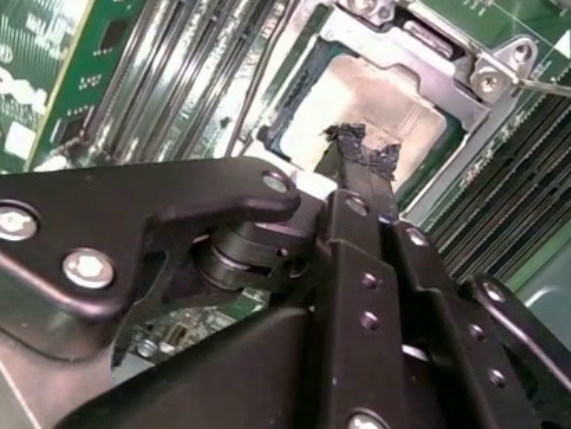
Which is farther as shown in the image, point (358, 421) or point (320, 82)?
point (320, 82)

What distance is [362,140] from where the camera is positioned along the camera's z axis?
16.9 centimetres

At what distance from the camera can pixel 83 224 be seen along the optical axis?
78mm

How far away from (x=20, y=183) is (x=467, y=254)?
164mm

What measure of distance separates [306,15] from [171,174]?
86 millimetres

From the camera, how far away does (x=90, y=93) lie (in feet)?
0.552

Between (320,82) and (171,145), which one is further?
(171,145)

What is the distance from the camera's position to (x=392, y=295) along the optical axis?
0.093 metres

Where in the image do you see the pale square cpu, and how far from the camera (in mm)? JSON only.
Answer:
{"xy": [388, 99], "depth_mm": 169}

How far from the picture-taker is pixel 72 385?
6.9cm

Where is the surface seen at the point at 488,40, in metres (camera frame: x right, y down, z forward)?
(0.062, -0.053, 0.165)

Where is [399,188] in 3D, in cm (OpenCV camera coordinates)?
(3.9, -0.9, 18.7)

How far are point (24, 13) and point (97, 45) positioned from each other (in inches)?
1.49

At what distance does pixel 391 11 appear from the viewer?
0.160 m

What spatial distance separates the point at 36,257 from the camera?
6.9 cm

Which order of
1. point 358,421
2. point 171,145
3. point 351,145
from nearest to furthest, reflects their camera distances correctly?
point 358,421
point 351,145
point 171,145

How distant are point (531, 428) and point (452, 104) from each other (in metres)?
0.113

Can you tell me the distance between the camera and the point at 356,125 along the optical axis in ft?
0.568
